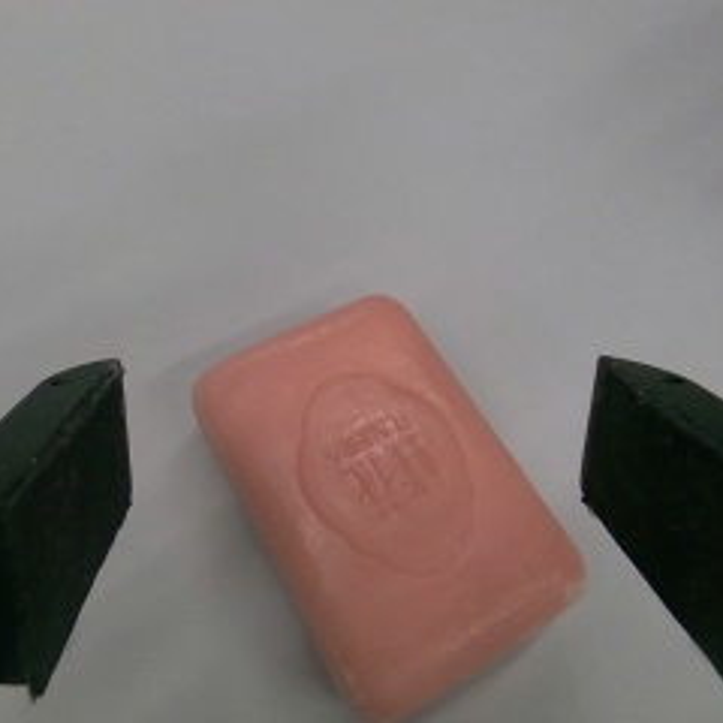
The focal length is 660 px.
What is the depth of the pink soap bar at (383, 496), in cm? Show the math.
Physical size ≈ 7.6 cm
Endpoints: (284, 331), (484, 665)
Size in the image = √((484 - 284)² + (665 - 331)²) = 389 px
Depth = focal length × physical size / size in the image = 660 × 7.6 / 389 = 12.9 cm
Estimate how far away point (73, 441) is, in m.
0.079
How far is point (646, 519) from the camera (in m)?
0.085
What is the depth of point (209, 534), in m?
0.150
